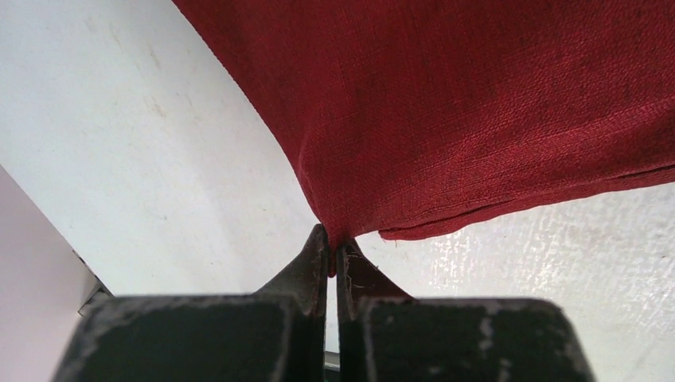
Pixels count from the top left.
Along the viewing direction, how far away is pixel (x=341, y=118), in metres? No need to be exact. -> Somewhere near 0.12 m.
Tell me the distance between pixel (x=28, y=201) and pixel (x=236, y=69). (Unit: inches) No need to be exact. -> The distance is about 13 in.
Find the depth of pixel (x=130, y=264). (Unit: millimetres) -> Looks like 305 mm.
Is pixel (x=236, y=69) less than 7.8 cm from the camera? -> no
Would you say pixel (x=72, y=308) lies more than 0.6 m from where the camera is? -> no
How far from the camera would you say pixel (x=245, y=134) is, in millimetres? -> About 181 mm.
